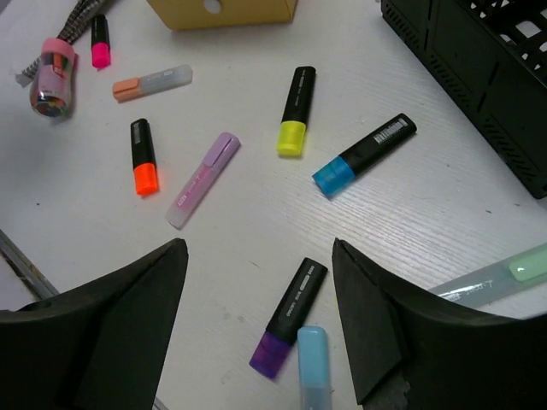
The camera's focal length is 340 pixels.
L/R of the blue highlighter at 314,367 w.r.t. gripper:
right
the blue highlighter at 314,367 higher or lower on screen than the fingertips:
lower
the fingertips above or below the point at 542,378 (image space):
above
